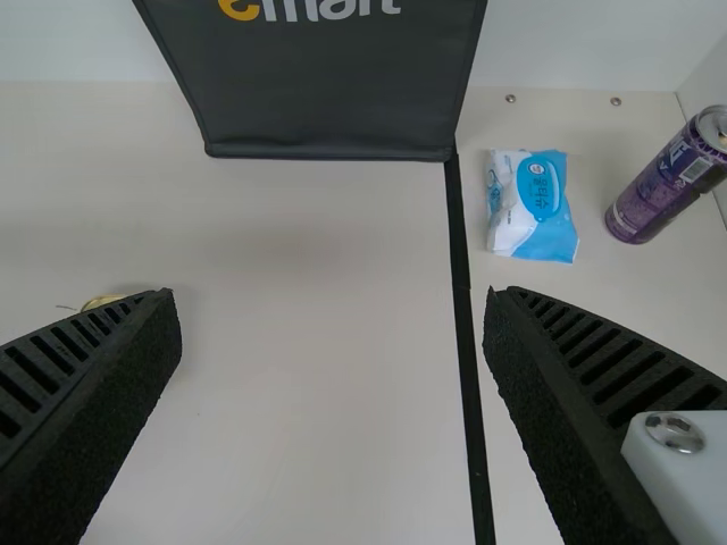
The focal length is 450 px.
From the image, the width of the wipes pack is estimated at 0.082 m.
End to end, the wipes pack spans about 0.118 m.
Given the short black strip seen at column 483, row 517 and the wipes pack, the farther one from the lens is the wipes pack.
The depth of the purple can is 0.387 m.
